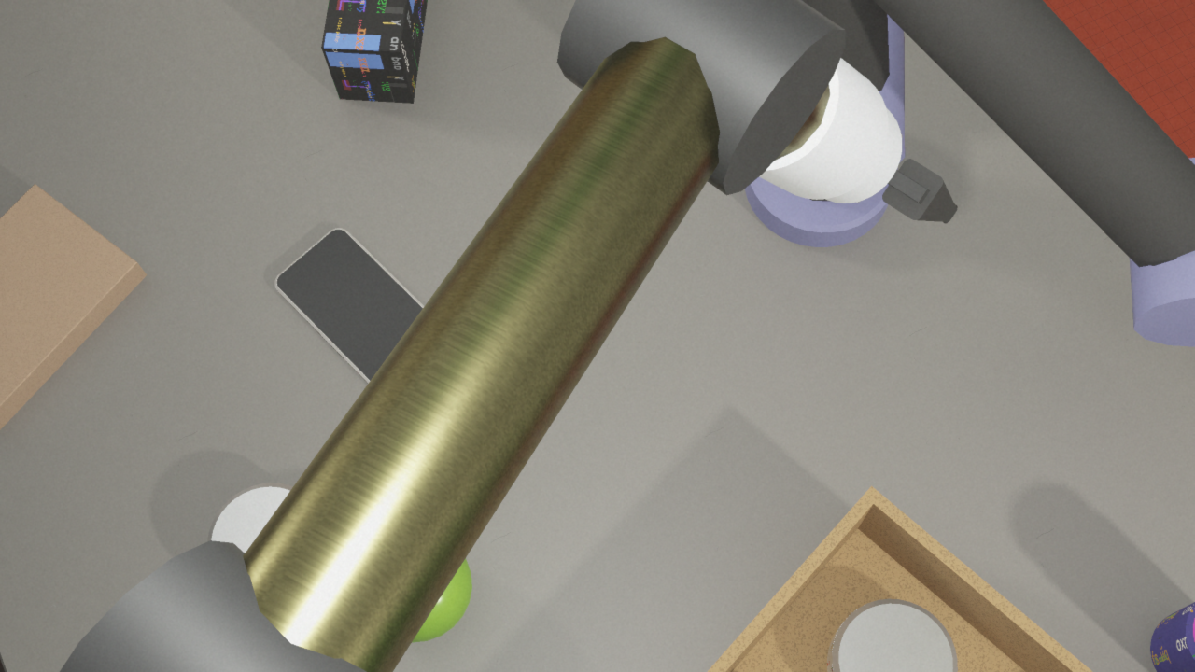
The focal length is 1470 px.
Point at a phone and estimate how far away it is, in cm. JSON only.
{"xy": [349, 300], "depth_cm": 113.1}
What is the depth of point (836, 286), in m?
1.137
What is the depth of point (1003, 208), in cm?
115.8
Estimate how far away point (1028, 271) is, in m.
1.138
